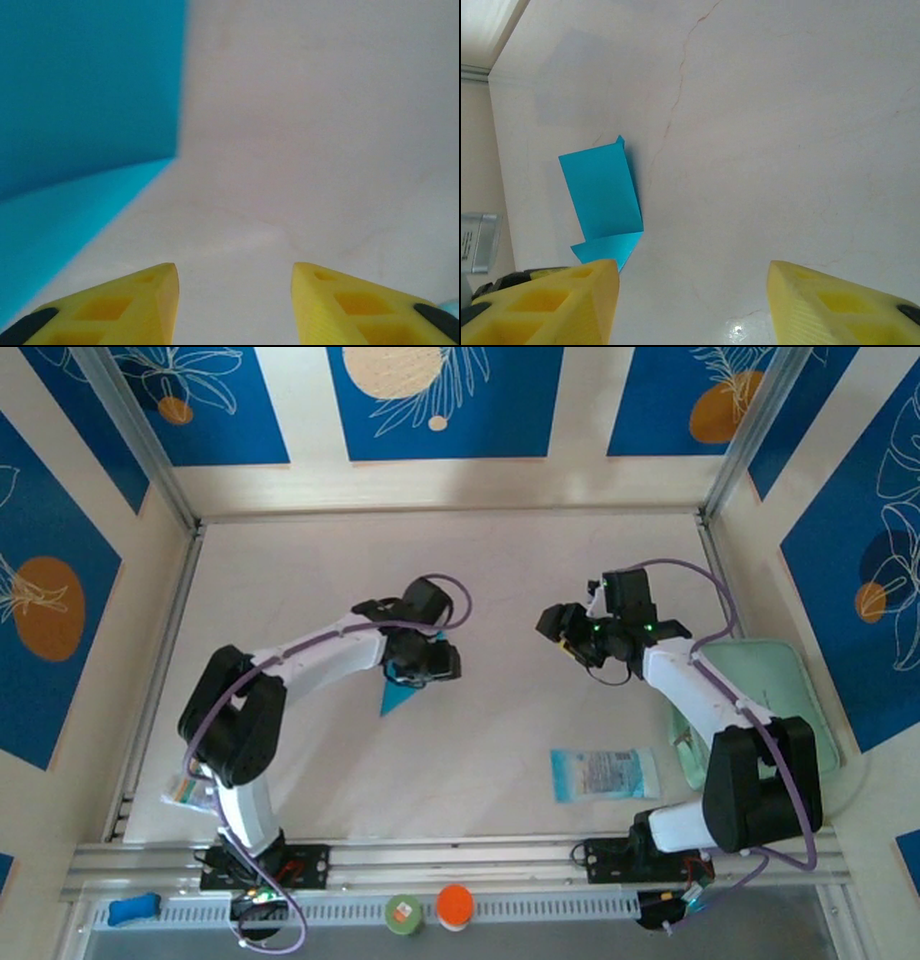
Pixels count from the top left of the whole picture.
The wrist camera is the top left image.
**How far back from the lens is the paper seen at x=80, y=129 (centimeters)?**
around 12.1 centimeters

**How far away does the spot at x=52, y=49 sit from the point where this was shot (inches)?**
around 4.4 inches

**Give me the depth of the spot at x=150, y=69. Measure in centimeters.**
around 12.4 centimeters

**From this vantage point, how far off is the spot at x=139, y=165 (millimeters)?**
around 133 millimeters

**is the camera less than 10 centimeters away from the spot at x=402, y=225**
no

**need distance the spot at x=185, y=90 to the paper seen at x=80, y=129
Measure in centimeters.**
around 4.9 centimeters

